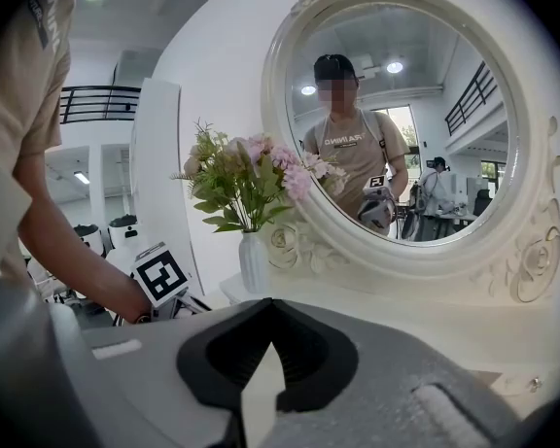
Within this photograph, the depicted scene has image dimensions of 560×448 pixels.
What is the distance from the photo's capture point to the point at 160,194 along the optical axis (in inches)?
25.98

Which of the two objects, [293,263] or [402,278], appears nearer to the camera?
[402,278]

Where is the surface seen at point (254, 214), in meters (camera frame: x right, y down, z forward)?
(-0.047, -0.018, 0.264)

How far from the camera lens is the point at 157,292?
0.473 feet

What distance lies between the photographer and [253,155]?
19.5cm

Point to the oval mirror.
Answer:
(407,130)

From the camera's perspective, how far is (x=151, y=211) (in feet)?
2.05

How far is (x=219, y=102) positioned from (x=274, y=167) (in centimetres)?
48.3

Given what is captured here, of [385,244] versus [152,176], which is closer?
[385,244]

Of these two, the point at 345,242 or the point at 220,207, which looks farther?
the point at 220,207

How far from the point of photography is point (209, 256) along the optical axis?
2.281 ft

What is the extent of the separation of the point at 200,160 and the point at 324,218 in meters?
0.24

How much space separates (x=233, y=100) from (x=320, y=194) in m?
0.42

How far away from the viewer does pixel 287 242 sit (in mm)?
302

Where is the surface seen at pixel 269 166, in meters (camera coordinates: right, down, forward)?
(-0.013, -0.076, 0.188)

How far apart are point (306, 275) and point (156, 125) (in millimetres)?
1042

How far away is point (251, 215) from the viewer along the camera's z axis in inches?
10.42

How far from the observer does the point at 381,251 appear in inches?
7.99
